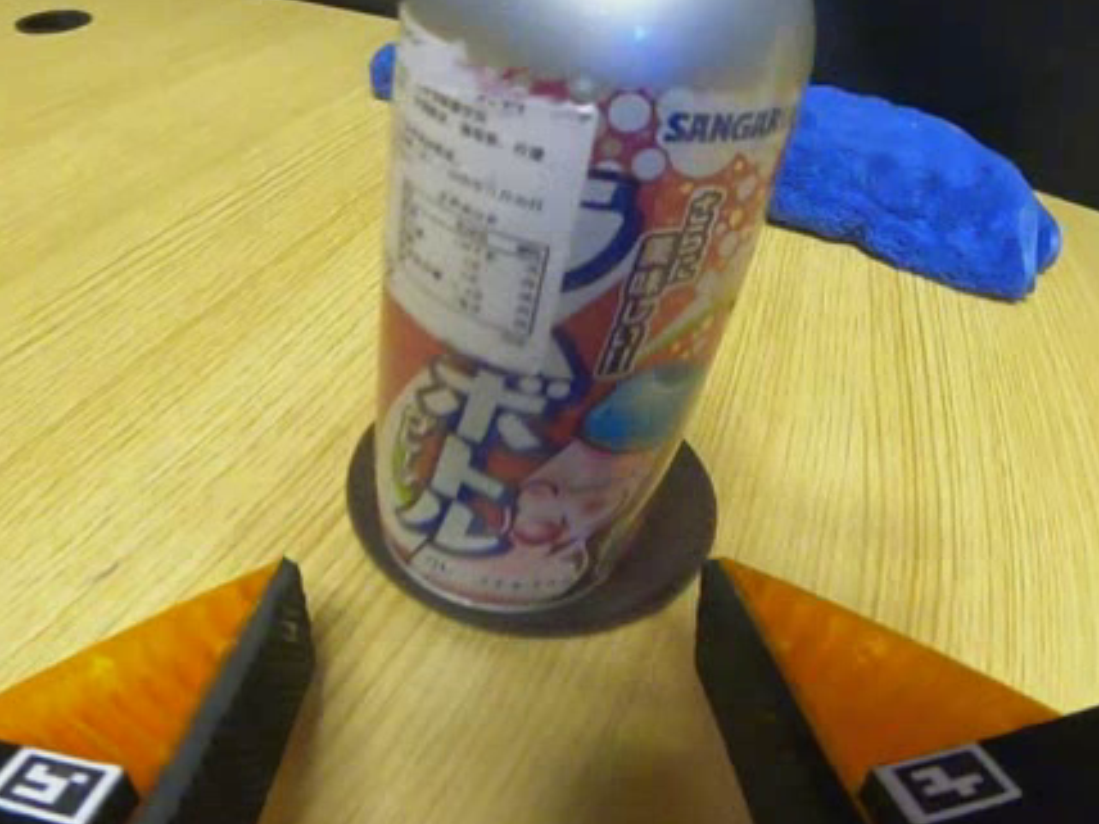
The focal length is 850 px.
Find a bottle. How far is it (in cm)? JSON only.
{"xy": [607, 34], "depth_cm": 9.2}
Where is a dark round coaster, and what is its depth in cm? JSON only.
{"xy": [663, 560], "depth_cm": 18.2}
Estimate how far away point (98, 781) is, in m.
0.067
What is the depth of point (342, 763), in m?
0.137
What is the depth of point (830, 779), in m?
0.075
